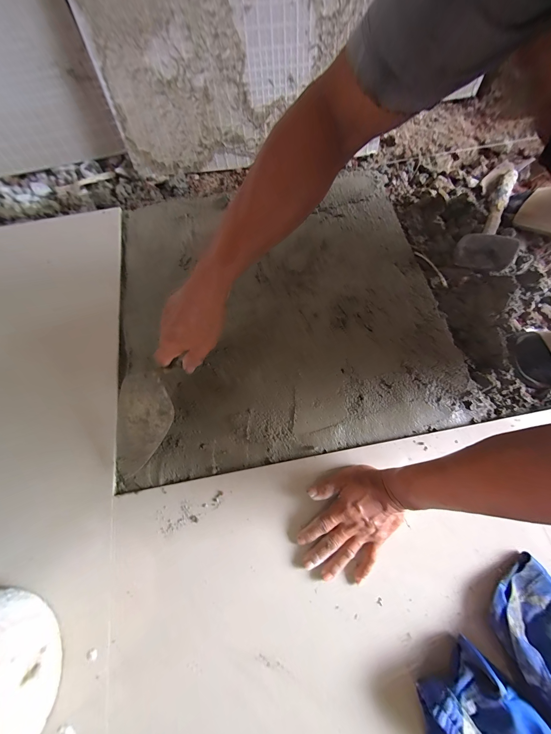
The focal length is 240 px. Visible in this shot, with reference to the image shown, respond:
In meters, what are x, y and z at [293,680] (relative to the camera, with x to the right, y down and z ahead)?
(0.022, 0.382, 0.294)

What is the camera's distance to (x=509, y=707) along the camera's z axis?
25.1cm

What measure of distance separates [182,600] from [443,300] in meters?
0.655

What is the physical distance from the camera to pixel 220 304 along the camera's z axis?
0.917ft

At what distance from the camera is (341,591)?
1.050ft

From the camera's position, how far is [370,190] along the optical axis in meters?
0.541

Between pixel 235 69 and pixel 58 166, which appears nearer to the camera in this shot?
pixel 235 69

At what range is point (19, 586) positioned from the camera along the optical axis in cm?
32.4

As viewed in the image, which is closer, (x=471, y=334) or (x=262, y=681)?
(x=262, y=681)

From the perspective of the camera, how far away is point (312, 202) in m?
0.265

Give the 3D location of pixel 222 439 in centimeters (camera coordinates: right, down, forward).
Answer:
(-8.5, 11.8, 38.9)

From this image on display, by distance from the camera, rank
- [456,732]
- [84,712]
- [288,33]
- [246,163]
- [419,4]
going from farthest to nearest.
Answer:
[246,163], [288,33], [84,712], [456,732], [419,4]

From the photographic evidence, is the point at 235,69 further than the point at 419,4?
Yes

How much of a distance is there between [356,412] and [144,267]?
50.3cm

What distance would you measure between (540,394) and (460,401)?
6.24 inches

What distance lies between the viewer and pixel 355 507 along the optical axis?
32.0 cm

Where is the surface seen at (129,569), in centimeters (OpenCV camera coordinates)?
(-20.3, 28.1, 33.6)

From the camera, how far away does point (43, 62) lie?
1.607 ft

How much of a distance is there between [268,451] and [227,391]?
12.2 cm

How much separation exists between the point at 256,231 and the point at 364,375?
285mm

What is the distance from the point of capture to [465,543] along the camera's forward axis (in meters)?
0.338

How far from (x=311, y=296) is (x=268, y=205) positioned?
237mm

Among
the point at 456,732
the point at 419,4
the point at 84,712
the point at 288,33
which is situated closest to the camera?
the point at 419,4
